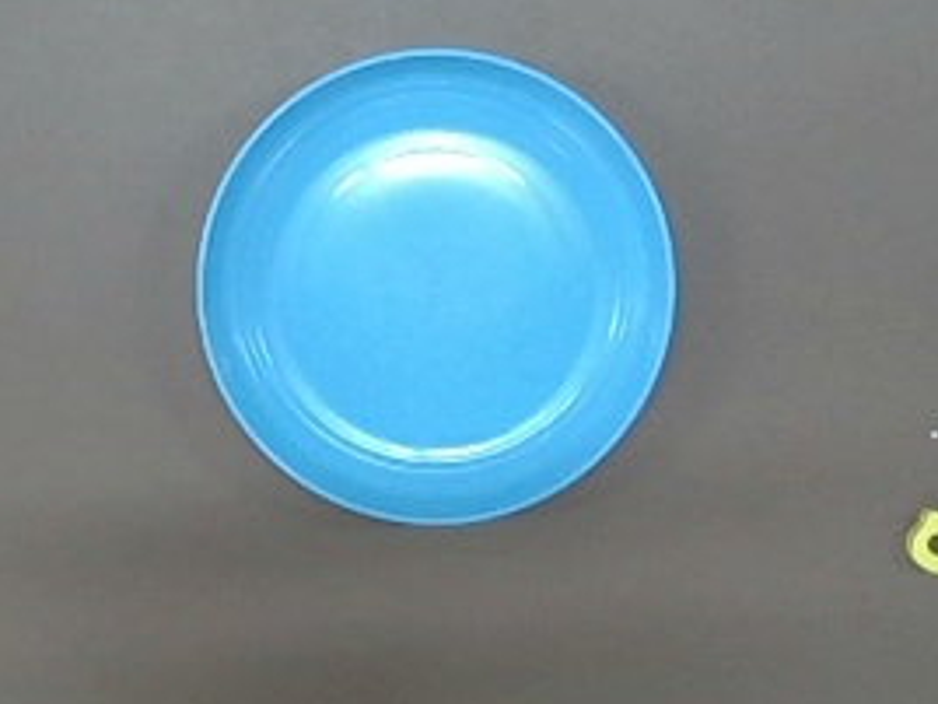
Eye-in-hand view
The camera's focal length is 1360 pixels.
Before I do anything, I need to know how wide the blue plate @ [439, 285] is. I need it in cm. About 19.8 centimetres.
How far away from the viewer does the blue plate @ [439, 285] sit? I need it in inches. Maybe 22.8 inches.
